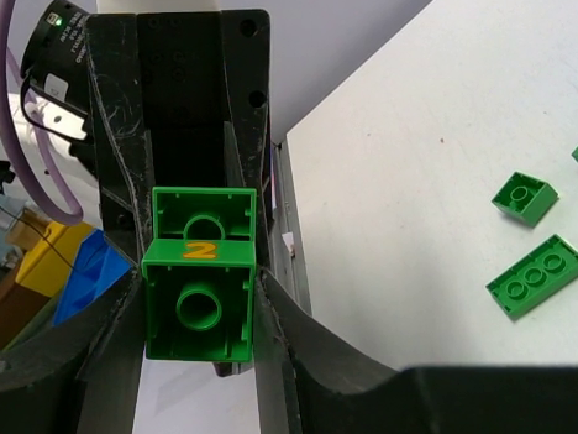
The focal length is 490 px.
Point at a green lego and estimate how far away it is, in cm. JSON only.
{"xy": [199, 262], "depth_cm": 13.1}
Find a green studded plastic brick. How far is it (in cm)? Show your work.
Position in the image: (552, 265)
Edge pixels: (524, 257), (552, 295)
Apparent size = √((552 - 524)² + (295 - 257)²) = 47 px
Physical size ≈ 3.5 cm
Distance = focal length × physical size / apparent size = 490 × 3.5 / 47 = 36.5 cm
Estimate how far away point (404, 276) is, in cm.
46.8
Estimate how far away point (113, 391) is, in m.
0.092
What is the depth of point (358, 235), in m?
0.547
